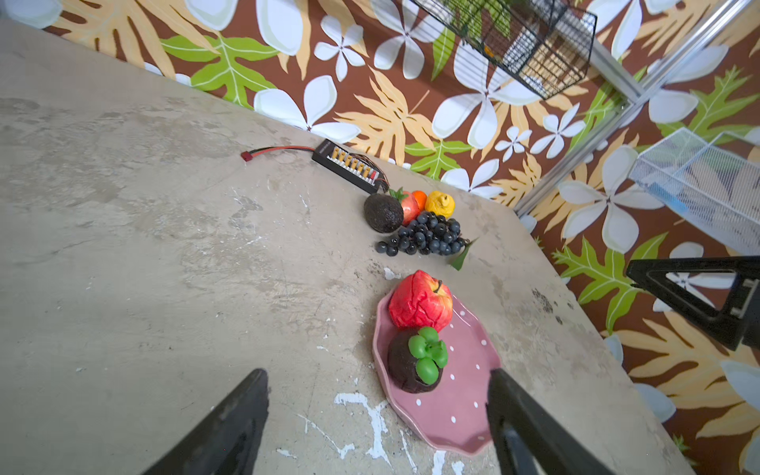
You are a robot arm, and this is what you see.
The dark fruit at x=384, y=211 is roughly 6.4 cm across.
Measured from the camera, the red apple at x=420, y=305 is 30.0 cm away.
In this image, the depth of the dark fruit at x=384, y=211 is roughly 42.2 cm.
